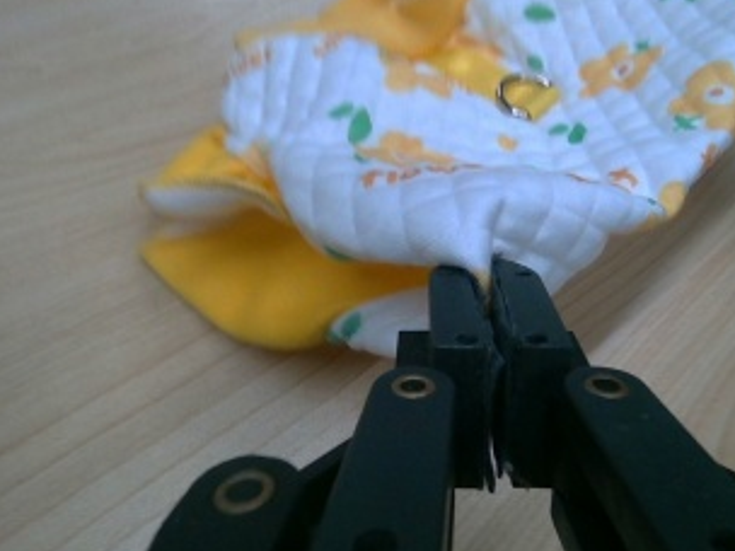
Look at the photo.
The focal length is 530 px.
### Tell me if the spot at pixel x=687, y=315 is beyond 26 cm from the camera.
no

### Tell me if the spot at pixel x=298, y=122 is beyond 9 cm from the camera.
yes

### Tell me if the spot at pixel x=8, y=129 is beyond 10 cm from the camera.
yes

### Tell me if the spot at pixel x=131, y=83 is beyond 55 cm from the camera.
no

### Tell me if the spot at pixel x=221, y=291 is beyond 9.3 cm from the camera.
yes

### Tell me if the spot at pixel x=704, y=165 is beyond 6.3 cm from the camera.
yes

